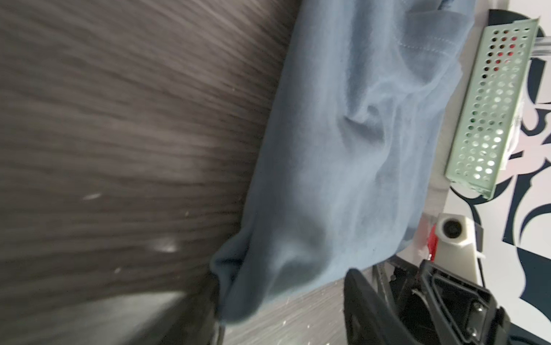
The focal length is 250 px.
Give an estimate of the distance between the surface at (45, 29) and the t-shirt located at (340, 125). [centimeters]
9.0 centimeters
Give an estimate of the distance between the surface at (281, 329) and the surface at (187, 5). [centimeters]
15.5 centimeters
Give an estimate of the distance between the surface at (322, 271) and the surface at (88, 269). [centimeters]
8.5 centimeters
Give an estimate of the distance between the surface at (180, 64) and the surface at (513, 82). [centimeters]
62.1 centimeters
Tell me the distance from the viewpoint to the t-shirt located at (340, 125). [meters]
0.099 meters
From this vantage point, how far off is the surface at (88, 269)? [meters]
0.065 meters
